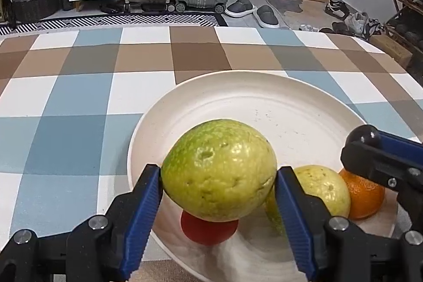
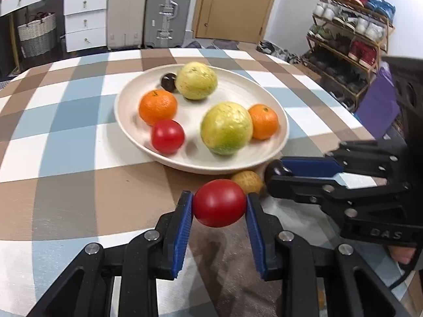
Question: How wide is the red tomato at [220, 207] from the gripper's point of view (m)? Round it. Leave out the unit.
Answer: 0.03

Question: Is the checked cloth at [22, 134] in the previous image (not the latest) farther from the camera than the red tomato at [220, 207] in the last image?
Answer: yes

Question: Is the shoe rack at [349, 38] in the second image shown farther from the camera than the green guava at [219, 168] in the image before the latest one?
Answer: yes

